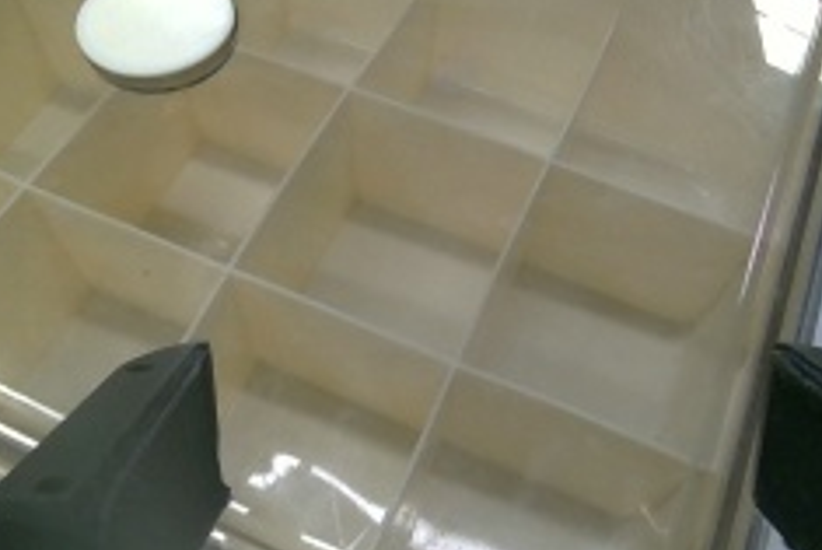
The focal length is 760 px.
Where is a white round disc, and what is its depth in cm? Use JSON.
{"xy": [155, 26], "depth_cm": 16.7}
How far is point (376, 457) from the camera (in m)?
0.205
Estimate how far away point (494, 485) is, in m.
0.202
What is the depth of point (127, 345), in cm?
21.7
